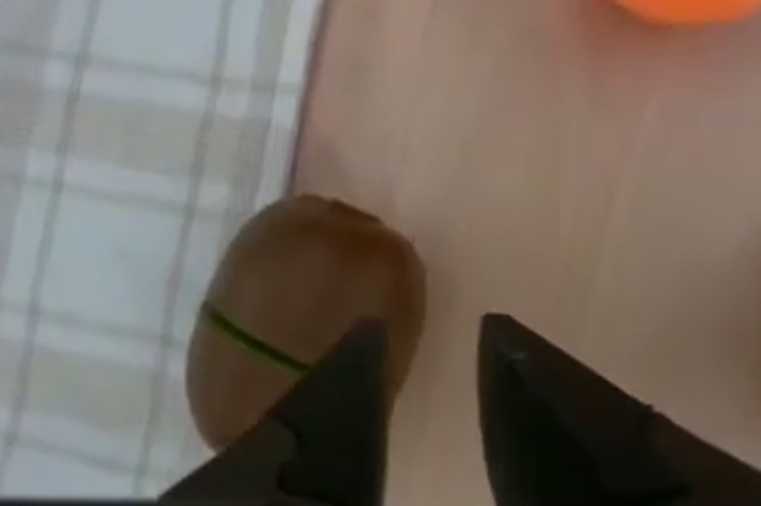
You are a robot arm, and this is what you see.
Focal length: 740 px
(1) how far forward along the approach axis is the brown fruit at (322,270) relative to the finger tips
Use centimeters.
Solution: 4.5 cm.
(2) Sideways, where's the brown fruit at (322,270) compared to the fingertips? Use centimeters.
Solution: 1.5 cm left.
